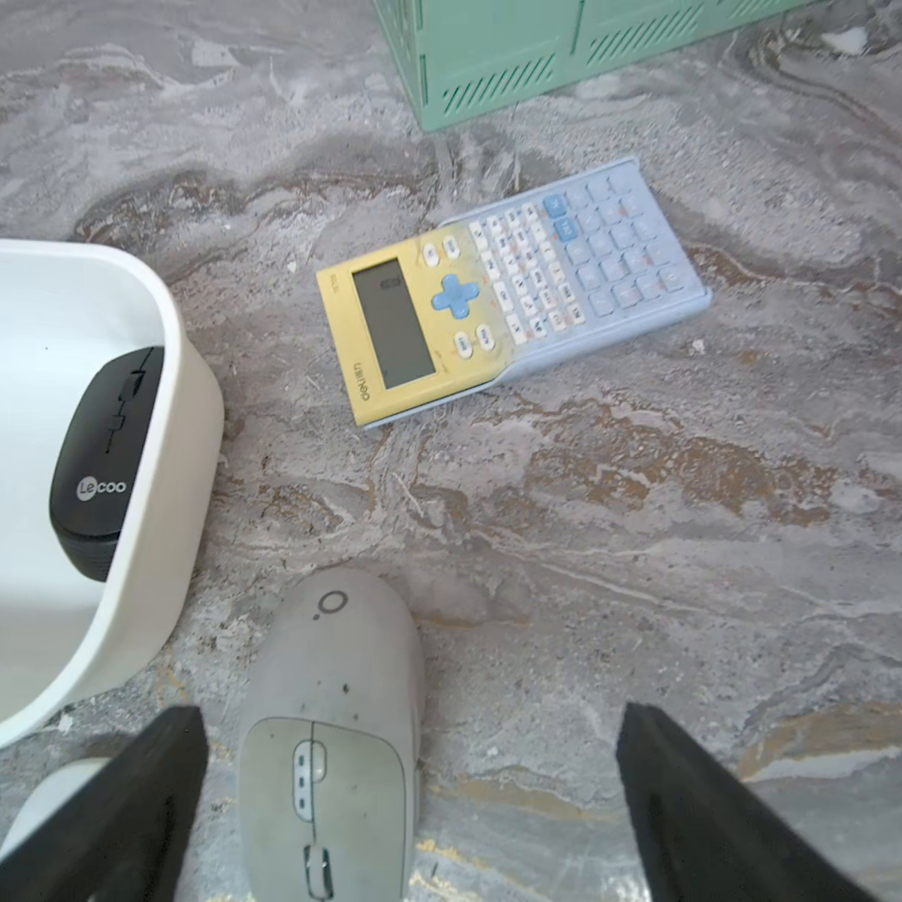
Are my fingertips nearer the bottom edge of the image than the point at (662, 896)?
No.
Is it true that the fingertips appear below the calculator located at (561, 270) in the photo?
Yes.
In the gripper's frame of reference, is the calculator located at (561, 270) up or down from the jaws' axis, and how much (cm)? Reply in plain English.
Go 5.1 cm up.
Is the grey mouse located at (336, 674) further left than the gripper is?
Yes
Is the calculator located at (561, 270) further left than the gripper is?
No
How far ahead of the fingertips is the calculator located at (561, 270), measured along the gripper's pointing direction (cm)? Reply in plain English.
Estimated 17.6 cm.
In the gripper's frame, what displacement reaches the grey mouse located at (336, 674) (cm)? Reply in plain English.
It's 2.8 cm left, 5.4 cm down and 5.8 cm forward in the gripper's frame.
